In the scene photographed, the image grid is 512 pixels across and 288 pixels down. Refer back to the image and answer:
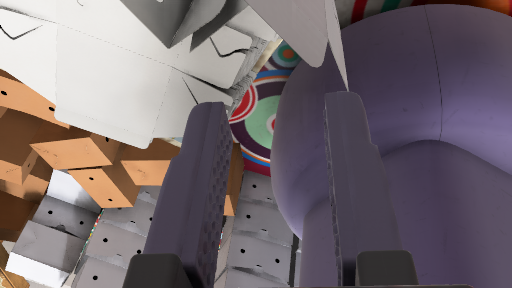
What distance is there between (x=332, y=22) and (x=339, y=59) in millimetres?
17

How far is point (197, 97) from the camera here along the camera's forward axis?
0.430m

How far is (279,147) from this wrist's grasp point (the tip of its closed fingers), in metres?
0.443

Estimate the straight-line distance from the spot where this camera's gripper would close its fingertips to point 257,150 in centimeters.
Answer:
69.1

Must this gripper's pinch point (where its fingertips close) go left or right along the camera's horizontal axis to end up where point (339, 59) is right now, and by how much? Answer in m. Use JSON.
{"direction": "right", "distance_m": 0.031}

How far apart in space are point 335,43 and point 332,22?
0.013 metres

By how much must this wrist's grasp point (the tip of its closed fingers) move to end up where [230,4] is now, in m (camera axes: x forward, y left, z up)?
(0.161, 0.024, 0.088)

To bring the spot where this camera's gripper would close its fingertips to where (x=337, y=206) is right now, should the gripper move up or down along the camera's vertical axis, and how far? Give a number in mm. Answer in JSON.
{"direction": "down", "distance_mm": 22}

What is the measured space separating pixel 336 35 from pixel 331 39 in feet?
0.155

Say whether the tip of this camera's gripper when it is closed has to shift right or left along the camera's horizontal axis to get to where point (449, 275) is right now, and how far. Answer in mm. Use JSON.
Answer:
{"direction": "right", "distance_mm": 157}

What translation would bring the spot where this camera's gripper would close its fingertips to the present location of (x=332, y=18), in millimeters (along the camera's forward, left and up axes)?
(65, -29, 50)

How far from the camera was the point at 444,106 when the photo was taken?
1.430 ft

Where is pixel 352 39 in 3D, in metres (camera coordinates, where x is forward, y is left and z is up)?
(0.540, -0.124, 0.134)

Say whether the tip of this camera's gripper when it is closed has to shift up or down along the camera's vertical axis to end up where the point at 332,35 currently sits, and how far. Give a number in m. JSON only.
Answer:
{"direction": "up", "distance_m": 0.036}

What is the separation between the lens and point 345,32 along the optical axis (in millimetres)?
560

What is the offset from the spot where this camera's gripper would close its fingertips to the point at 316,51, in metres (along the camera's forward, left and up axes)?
(0.003, -0.013, 0.021)

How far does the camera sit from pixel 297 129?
0.538 meters

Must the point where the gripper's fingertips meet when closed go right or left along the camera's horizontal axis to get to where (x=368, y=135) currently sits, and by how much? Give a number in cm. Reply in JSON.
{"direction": "right", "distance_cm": 2.3}

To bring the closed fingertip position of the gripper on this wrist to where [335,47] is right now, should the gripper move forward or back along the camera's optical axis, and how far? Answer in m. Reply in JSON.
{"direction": "forward", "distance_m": 0.045}

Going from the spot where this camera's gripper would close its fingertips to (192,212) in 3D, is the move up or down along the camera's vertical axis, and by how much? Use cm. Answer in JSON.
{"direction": "down", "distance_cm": 2.4}
